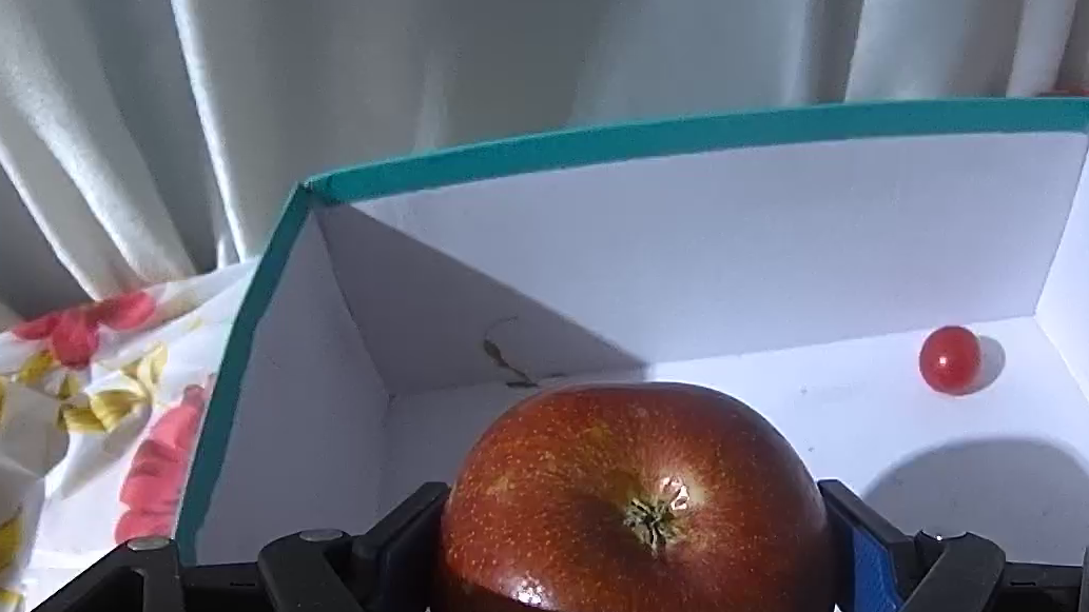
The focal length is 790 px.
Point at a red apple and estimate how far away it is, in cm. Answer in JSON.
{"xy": [635, 541], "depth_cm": 10.1}
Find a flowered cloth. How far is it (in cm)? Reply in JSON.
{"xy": [90, 452], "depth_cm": 28.6}
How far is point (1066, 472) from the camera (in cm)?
25.7
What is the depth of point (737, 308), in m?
0.295
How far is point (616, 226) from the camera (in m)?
0.265
